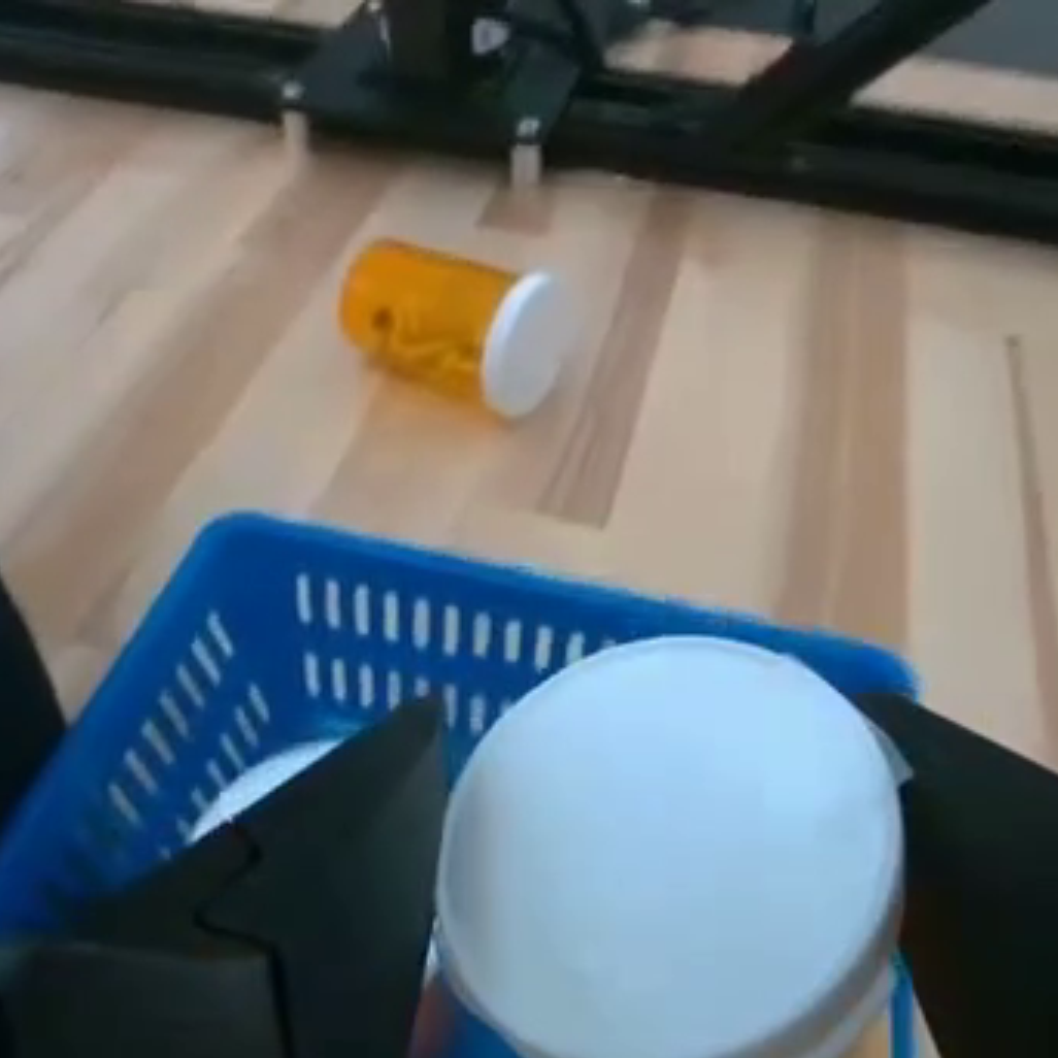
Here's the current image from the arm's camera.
1. Which way should the camera pan to push the blue basket @ (313, 623) out of the frame as quickly as possible: left or right?
Right.
2. In a top-bottom mirrored copy of this photo, which side shows the blue basket @ (313, 623), right or left?
Left.
